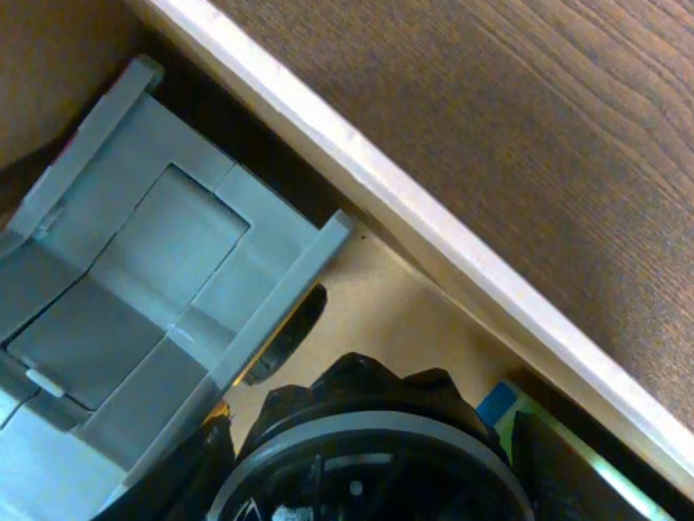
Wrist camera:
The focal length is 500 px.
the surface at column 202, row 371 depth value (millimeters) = 90
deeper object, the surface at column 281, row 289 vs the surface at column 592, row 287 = surface at column 592, row 287
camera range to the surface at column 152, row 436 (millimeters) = 83
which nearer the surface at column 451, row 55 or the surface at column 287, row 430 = surface at column 287, row 430
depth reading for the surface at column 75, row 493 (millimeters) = 79
